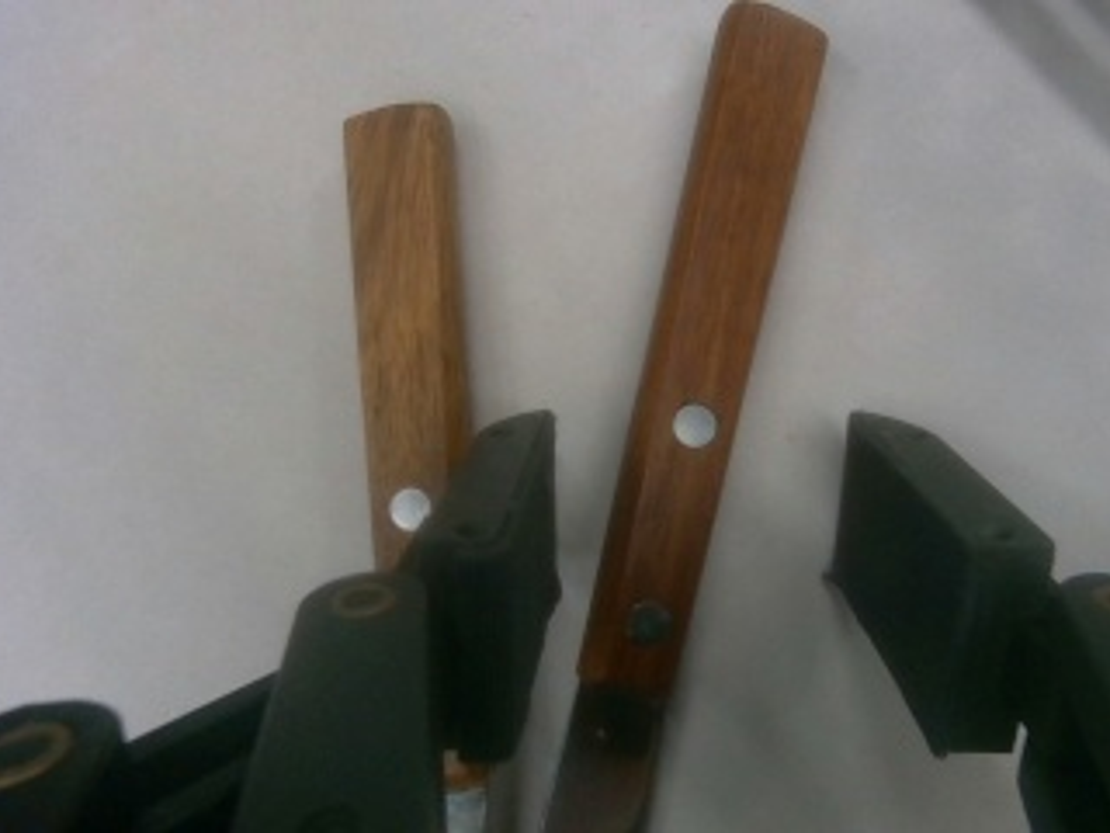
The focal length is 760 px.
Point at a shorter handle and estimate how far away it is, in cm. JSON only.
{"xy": [407, 314], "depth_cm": 10.8}
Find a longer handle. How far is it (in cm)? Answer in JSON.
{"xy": [702, 366], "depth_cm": 10.4}
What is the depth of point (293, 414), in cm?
12.0
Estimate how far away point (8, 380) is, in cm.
12.5
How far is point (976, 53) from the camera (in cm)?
11.6
